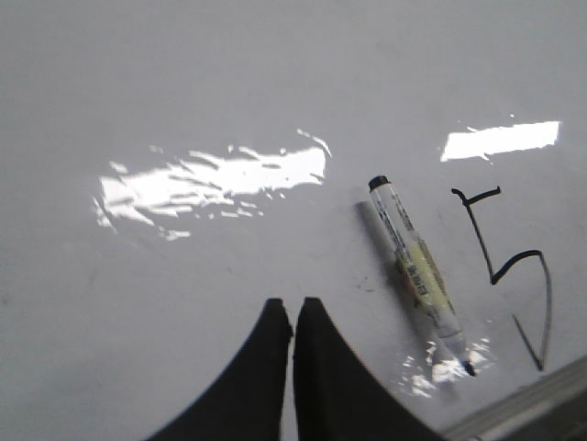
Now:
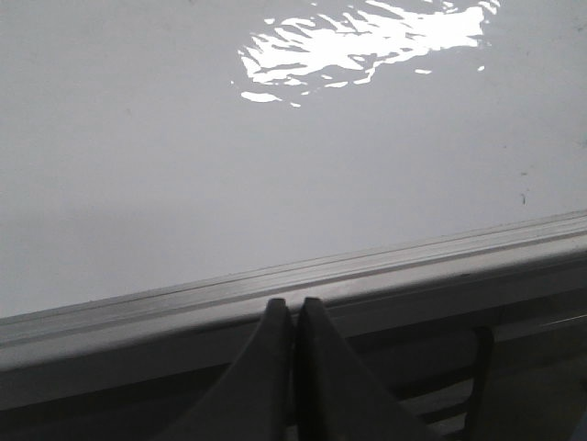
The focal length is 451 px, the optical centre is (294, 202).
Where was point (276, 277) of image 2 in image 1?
out of view
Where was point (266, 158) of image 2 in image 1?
out of view
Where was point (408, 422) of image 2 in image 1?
on the gripper
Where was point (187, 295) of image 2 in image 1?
out of view
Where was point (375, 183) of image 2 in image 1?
out of view
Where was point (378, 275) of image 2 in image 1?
out of view
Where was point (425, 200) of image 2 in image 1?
out of view
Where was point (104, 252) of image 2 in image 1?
out of view
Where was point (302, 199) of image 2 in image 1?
out of view
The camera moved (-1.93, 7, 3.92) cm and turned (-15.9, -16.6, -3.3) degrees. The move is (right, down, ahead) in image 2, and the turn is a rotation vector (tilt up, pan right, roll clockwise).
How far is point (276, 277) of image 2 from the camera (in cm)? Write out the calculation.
In image 1: out of view, so can't triangulate
Depth: about 18.5 cm
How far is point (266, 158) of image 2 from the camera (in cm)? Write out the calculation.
In image 1: out of view, so can't triangulate
Depth: about 20.2 cm
